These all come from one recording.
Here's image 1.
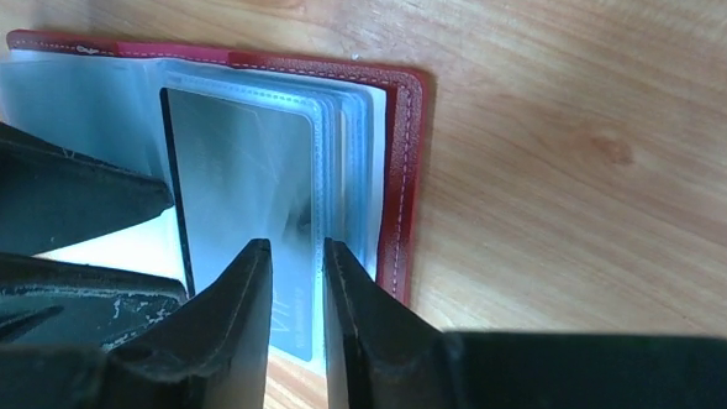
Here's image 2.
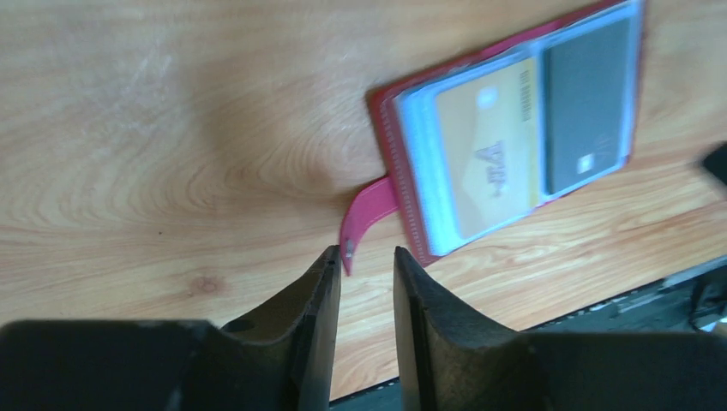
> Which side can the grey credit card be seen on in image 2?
right
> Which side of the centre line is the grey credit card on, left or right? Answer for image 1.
left
